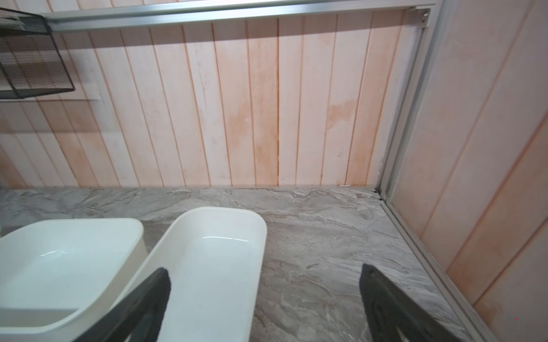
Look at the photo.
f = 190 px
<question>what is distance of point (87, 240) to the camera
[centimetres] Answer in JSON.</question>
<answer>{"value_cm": 33.8}</answer>
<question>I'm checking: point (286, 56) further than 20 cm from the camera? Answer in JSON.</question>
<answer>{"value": true}</answer>
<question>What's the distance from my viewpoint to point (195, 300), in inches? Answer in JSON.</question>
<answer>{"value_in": 11.1}</answer>
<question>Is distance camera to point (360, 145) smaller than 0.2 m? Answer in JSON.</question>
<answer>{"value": false}</answer>
